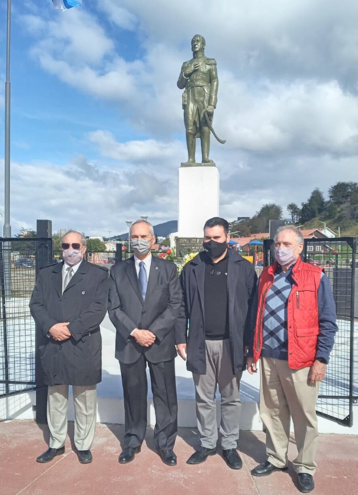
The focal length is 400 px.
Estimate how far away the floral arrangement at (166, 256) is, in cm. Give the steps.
Opposite edges: (157, 256), (175, 256)
True span ≈ 36.4 cm
Apparent span = 175 − 157 = 18 px
Depth = focal length × true span / apparent span = 400 × 36.4 / 18 = 808.9 cm
